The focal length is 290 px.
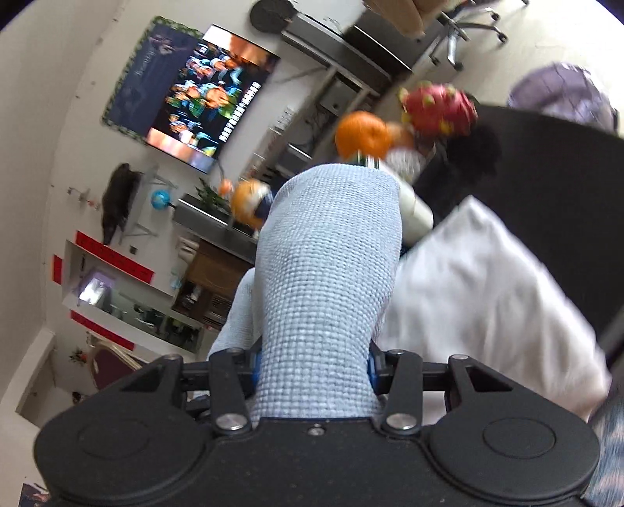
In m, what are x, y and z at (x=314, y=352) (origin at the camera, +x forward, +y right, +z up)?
(0.089, -0.001, -0.026)

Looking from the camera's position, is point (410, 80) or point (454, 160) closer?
point (454, 160)

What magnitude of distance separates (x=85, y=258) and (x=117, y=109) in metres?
1.867

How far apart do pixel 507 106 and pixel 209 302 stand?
2794 millimetres

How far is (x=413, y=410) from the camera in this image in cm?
6.0

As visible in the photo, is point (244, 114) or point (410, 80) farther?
point (244, 114)

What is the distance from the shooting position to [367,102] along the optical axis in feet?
6.901

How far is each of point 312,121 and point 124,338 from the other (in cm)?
360.7

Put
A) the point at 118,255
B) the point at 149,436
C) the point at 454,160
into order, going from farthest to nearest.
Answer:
the point at 118,255, the point at 454,160, the point at 149,436

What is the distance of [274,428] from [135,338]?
4.313 metres

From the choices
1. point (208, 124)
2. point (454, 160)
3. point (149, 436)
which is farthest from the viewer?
point (208, 124)

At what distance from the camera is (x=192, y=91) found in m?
1.927

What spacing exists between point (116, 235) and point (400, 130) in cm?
300.5

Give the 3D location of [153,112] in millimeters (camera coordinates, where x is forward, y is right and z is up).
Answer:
(1960, -1428, 1360)

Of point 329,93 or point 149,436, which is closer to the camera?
point 149,436

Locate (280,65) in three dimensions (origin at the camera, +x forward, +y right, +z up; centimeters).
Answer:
(193.5, -31.0, 166.2)

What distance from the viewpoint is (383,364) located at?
0.316ft

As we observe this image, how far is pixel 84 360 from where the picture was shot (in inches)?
129.60

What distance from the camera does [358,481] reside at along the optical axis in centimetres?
4.1

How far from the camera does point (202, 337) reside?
3694mm

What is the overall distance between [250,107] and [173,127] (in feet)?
2.278

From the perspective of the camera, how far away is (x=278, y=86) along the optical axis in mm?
2034

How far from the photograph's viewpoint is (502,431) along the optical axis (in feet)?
0.152
